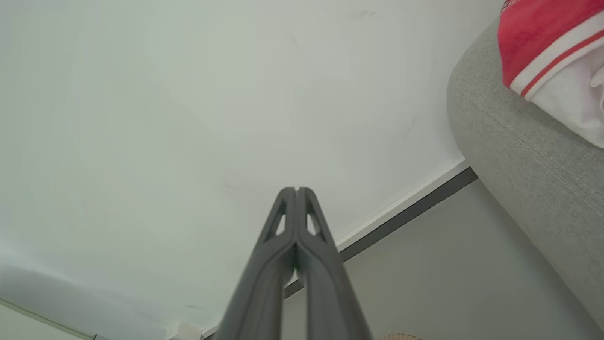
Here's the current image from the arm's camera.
Measured from the camera, the point at 151,165 is 622 mm away.
The image puts the point at 176,84 at a depth of 528 mm.
In camera coordinates, the point at 161,247 has a depth of 759 mm.
In this image, the depth of the point at 272,153 is roughly 607 mm.
The estimated depth of the point at 127,150 from the camera is 603 mm.
Between the point at 552,117 and the point at 314,79, the greater distance from the camera belongs to the point at 314,79.
